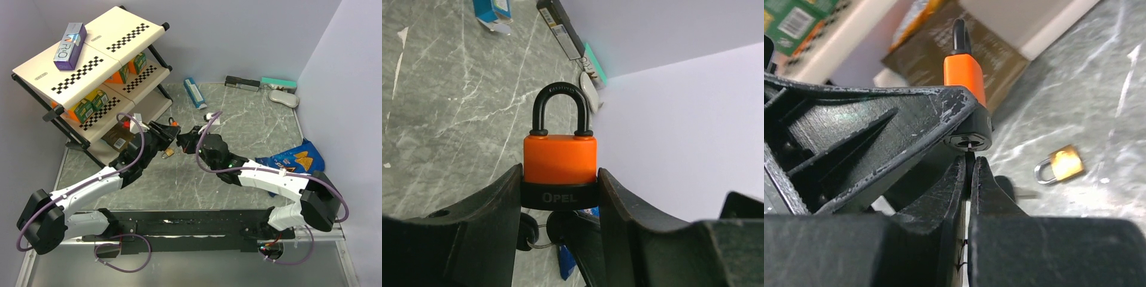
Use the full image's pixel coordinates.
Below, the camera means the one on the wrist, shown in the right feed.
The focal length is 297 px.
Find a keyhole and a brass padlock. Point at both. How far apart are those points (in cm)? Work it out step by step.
Keyhole: pixel (969, 140), depth ≈ 15.0 cm
Brass padlock: pixel (1061, 163), depth ≈ 34.8 cm
Gap across the image ≈ 10.6 cm
Depth gap = 34.8 - 15.0 = 19.8 cm
Distance = √(gap across the image² + depth gap²) = √(10.6² + 19.8²) = 22.5 cm
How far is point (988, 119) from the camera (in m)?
0.149
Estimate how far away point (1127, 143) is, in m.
0.326
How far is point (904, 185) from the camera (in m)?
0.175
